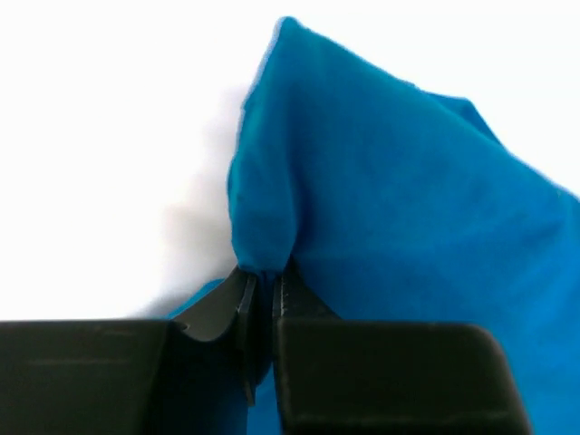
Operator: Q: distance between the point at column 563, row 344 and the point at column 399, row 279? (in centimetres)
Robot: around 8.5 cm
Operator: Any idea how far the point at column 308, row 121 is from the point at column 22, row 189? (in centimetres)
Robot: around 13.6 cm
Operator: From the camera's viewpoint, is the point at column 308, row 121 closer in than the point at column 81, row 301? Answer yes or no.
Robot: yes
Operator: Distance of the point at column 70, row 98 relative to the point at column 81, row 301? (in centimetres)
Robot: around 10.0 cm
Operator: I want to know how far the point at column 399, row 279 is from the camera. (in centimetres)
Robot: around 15.5 cm
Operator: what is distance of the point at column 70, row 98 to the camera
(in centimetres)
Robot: around 14.3 cm
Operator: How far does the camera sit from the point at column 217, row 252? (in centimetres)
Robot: around 15.8 cm
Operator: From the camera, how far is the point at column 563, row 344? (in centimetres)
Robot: around 16.3 cm
